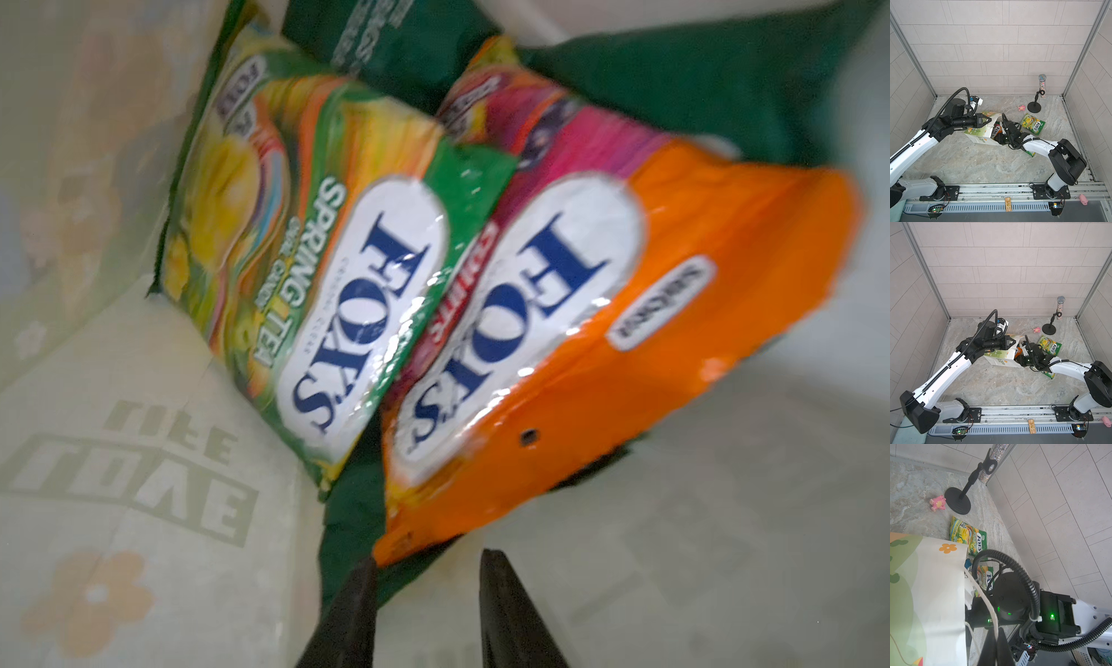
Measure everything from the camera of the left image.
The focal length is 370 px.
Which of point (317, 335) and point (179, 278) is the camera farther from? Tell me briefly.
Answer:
Point (179, 278).
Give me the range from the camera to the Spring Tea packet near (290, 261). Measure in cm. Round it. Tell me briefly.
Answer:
13 cm.
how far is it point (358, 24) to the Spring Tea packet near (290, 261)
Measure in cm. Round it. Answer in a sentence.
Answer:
The distance is about 10 cm.
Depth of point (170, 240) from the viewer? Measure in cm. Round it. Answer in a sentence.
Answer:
That's 17 cm.
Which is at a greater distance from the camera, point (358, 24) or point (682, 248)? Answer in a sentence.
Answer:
Point (358, 24) is farther.
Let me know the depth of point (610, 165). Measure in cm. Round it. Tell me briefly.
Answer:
9 cm.
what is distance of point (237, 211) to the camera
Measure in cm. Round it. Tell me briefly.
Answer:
About 15 cm.
